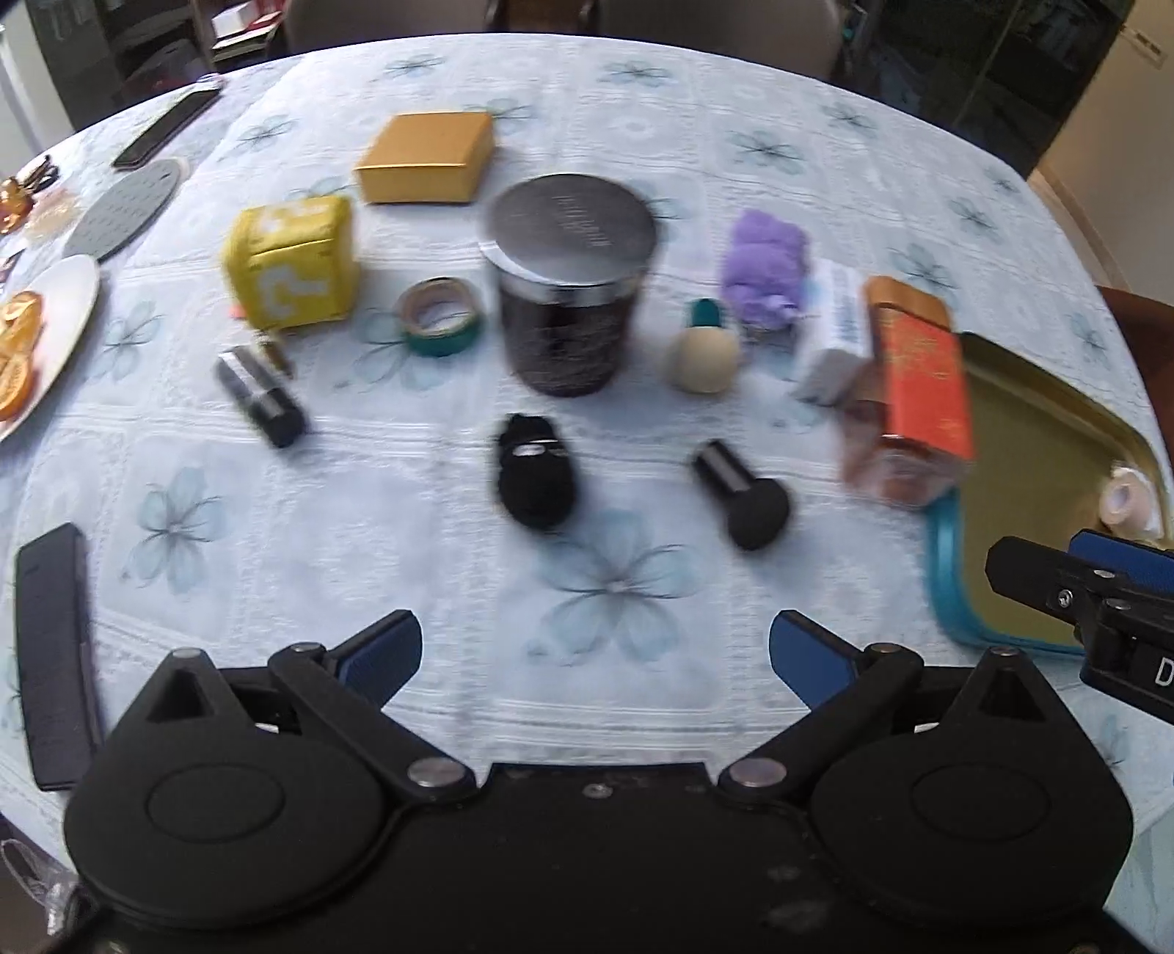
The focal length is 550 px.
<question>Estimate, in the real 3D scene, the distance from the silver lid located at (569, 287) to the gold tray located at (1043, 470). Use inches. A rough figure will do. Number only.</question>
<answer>14</answer>
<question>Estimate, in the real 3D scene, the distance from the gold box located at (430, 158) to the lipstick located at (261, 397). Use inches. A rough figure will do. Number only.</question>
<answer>8</answer>
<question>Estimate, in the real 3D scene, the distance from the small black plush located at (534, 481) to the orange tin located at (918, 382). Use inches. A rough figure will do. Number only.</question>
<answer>8</answer>
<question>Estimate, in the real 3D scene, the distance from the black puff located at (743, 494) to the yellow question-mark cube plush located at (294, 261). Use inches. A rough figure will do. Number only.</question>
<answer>11</answer>
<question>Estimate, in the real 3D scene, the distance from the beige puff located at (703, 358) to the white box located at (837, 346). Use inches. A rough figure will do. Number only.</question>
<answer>3</answer>
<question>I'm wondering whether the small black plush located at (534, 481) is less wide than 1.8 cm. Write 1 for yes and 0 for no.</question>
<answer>0</answer>
